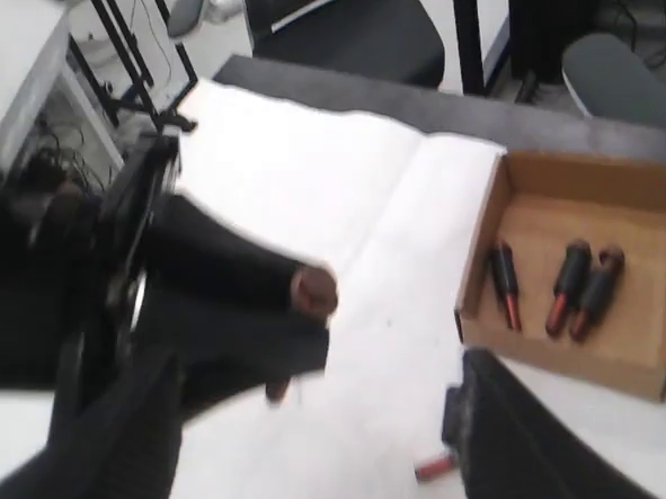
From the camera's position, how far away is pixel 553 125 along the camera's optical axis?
0.522m

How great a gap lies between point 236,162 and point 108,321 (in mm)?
429

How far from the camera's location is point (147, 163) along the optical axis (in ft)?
0.670

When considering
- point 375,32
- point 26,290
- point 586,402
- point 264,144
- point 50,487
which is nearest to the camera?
point 50,487

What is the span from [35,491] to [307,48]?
122.0 cm

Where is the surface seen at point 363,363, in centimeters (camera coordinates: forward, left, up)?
(41.7, -2.2, -8.4)

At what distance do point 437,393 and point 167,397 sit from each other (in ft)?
1.002

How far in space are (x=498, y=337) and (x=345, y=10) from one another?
104.8 cm

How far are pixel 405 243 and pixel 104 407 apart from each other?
0.386m

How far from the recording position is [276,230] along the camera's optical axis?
0.529m

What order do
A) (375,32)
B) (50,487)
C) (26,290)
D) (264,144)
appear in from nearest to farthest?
(50,487), (26,290), (264,144), (375,32)

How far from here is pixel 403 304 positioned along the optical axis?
43.4cm

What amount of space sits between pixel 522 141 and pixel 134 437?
0.493 metres

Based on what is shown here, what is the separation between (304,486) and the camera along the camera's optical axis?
1.252 ft

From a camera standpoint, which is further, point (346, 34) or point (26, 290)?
point (346, 34)

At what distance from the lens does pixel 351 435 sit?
391 mm

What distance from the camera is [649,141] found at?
0.477m

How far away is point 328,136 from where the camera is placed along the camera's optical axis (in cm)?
58.1

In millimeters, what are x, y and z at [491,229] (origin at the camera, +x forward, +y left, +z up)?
(442, -126, 16)

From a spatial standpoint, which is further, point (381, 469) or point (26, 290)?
point (381, 469)

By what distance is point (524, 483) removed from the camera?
90 millimetres

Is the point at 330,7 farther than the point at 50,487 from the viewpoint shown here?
Yes

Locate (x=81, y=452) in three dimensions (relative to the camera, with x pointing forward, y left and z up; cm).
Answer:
(8.4, 3.7, -3.0)
